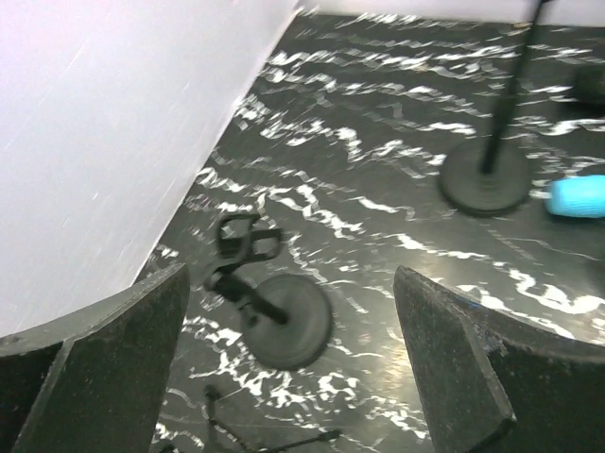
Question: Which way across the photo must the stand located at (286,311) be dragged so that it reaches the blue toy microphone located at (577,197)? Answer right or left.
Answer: right

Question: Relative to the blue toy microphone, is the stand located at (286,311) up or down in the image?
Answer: down

